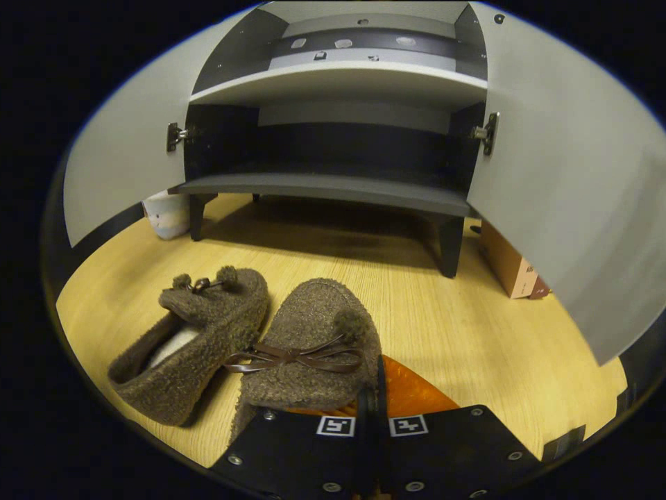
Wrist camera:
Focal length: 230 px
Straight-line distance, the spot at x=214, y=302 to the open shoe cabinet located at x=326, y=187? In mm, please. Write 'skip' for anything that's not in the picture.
217 mm
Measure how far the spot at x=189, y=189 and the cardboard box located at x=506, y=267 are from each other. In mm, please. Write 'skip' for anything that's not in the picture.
575 mm
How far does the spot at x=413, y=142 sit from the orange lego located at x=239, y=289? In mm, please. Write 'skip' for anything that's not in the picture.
skip
